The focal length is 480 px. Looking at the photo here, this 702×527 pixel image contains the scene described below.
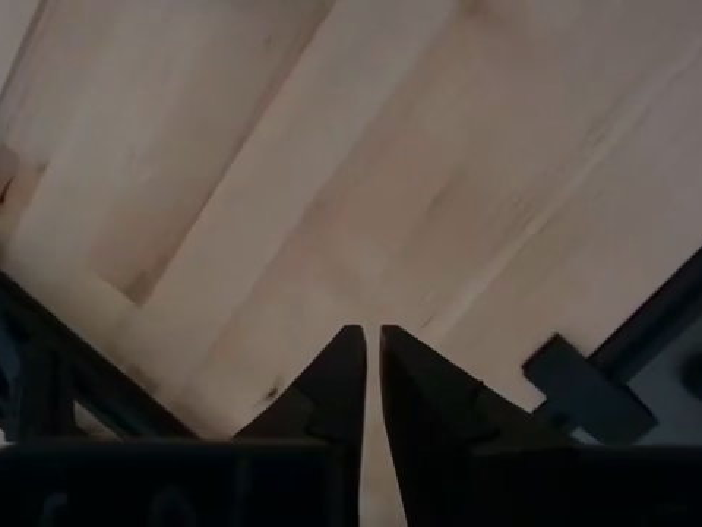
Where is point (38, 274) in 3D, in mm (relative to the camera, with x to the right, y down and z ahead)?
(-190, 7, 277)

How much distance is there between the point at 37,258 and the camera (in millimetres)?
276

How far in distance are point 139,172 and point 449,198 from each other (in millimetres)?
166

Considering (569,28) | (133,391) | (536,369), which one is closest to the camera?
(569,28)

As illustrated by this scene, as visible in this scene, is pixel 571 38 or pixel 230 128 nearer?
pixel 571 38

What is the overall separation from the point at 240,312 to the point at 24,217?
14.5 cm

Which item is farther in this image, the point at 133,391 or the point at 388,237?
the point at 133,391

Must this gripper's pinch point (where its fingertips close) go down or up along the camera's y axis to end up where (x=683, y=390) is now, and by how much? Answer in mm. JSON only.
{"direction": "down", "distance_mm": 39}

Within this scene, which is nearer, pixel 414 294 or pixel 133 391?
pixel 414 294

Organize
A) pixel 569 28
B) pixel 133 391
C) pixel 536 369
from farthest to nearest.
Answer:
pixel 133 391 > pixel 536 369 > pixel 569 28

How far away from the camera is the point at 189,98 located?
0.791ft

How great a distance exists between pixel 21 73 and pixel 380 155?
0.207 metres

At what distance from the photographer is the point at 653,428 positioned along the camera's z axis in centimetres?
23.0

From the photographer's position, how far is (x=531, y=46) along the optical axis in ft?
0.693

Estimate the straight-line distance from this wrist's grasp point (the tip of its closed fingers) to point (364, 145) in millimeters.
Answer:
144

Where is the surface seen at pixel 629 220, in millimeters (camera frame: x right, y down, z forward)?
(125, -19, 217)

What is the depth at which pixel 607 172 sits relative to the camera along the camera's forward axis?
0.215m

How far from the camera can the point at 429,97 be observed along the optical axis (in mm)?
222

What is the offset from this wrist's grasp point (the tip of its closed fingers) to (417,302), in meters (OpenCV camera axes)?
(0.029, 0.000, 0.132)

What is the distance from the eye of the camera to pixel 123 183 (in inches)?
10.10

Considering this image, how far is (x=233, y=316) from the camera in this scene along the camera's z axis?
0.855 ft

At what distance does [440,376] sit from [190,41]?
226 mm

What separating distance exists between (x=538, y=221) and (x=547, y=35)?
0.265 feet

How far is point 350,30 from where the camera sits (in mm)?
222

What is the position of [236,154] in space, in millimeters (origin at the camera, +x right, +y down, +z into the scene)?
(-60, -56, 243)

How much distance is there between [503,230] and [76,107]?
0.771 ft

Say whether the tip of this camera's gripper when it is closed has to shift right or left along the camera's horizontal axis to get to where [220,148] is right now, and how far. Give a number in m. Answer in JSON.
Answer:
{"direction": "left", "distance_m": 0.073}
